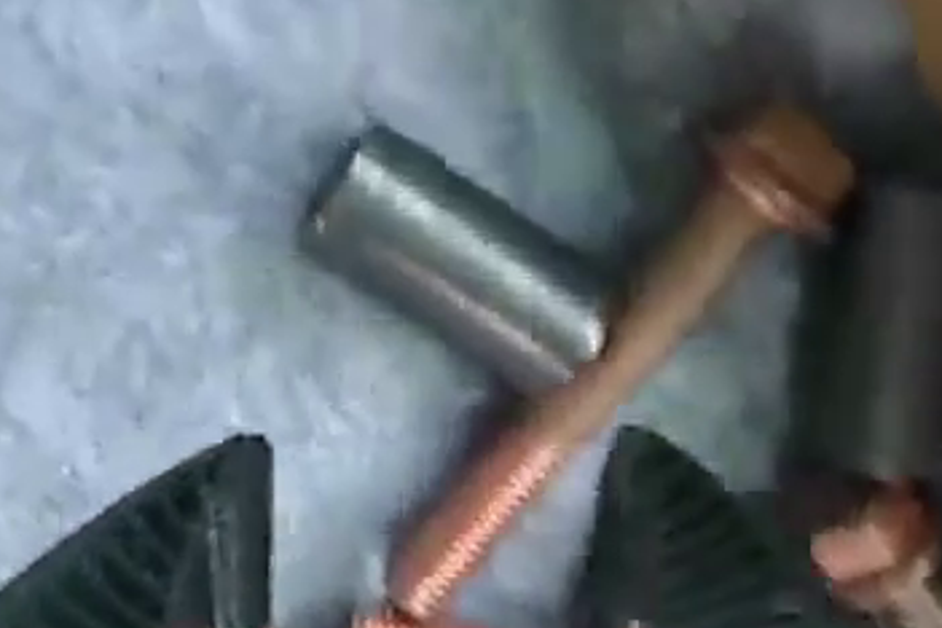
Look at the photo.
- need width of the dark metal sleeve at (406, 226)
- approximately 1.8 centimetres
